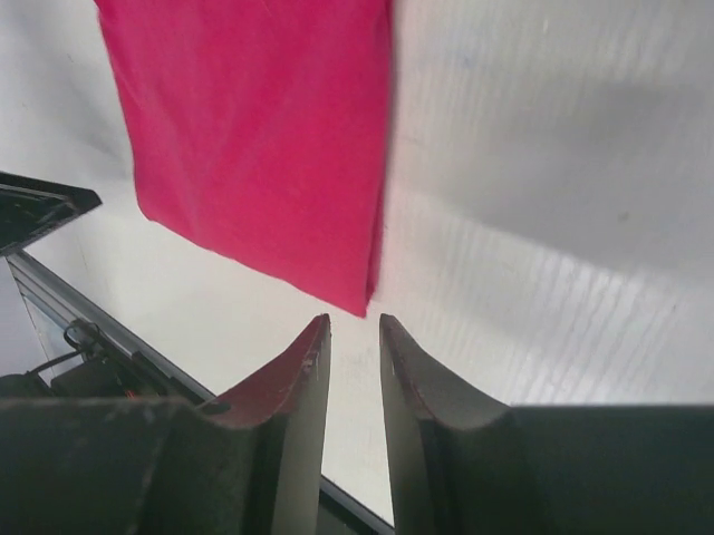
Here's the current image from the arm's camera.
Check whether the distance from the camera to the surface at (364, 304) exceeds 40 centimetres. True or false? false
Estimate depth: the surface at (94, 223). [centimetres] I'd estimate 41.7 centimetres.
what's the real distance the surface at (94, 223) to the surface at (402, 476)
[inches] 16.9 inches
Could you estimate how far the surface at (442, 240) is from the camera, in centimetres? Its depth is about 19.3 centimetres.
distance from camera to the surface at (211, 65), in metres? The depth is 0.231 metres.
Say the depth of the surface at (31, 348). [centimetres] About 76.3 centimetres from the camera.
